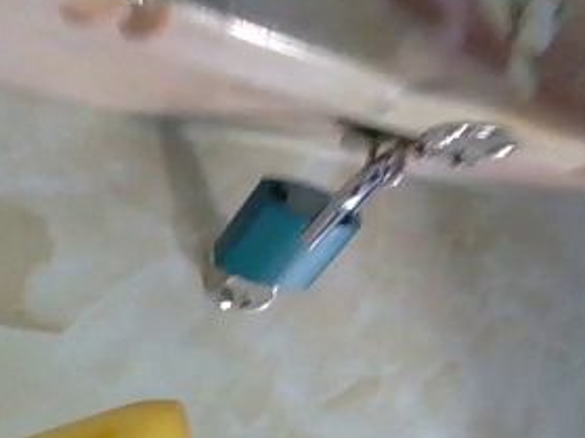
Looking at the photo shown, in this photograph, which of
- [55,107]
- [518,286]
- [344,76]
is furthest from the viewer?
[518,286]

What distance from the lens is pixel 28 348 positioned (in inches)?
6.93

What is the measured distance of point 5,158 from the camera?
17.1cm

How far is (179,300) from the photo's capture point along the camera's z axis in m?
0.20

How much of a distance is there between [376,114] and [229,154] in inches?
3.01

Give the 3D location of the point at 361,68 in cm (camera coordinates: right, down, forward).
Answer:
(1.0, -2.2, 11.7)

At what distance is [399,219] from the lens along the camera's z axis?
24.8cm

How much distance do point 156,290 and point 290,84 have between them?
0.09 m

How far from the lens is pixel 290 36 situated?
107 mm

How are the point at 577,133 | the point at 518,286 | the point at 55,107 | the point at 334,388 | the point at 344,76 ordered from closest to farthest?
the point at 344,76 → the point at 577,133 → the point at 55,107 → the point at 334,388 → the point at 518,286

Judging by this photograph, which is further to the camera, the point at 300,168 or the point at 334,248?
the point at 300,168

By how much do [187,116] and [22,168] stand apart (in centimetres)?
3.8

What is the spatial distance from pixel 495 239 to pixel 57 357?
15.6cm

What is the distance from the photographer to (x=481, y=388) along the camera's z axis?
276 mm

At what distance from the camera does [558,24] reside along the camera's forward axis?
0.497 feet

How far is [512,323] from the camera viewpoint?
28.7 centimetres

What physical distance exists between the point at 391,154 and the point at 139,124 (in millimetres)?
62

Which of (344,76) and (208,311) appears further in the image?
(208,311)

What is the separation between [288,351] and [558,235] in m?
0.14

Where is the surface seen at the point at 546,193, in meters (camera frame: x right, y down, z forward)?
(0.095, -0.009, 0.301)

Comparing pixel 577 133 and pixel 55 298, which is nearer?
pixel 577 133

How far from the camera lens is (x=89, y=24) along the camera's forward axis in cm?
10.2

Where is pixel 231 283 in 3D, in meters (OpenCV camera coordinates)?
(-0.014, 0.015, 0.200)
